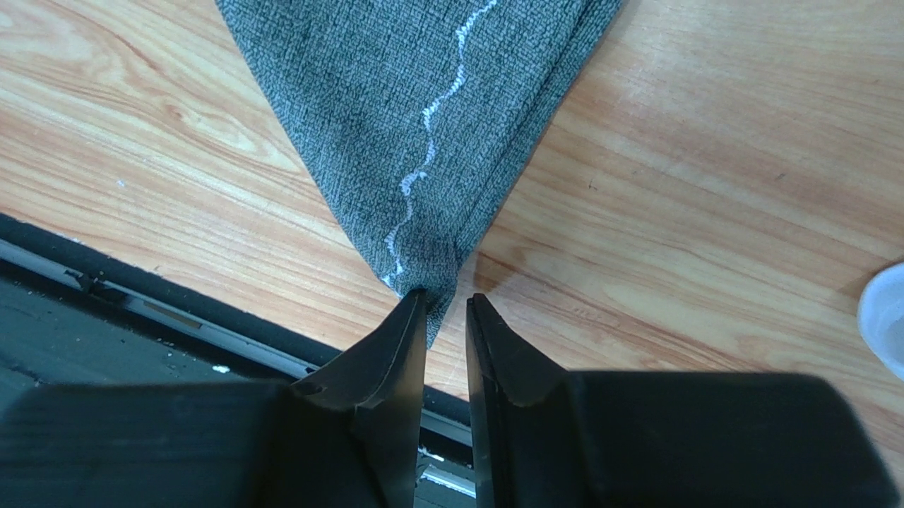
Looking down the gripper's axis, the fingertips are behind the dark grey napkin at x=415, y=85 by 0.024 metres.
